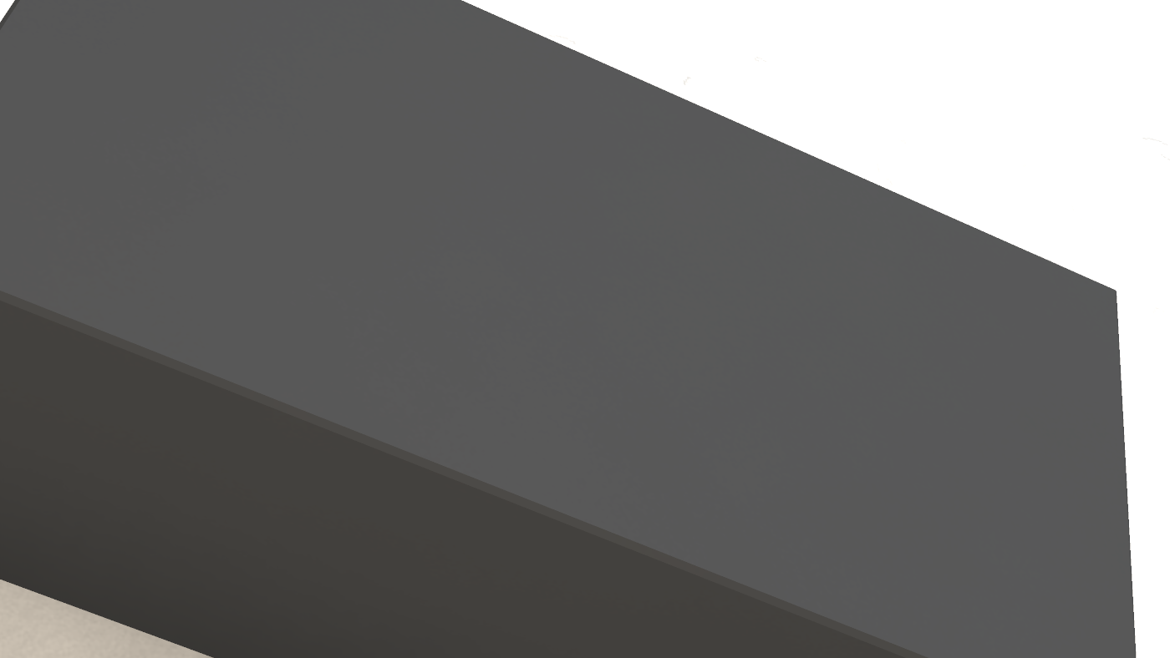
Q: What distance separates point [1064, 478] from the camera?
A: about 27.6 centimetres
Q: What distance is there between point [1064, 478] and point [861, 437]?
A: about 3.5 centimetres
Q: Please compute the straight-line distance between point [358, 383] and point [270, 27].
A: about 6.5 centimetres
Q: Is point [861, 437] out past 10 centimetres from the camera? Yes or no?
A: yes
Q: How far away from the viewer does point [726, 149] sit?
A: about 29.3 centimetres
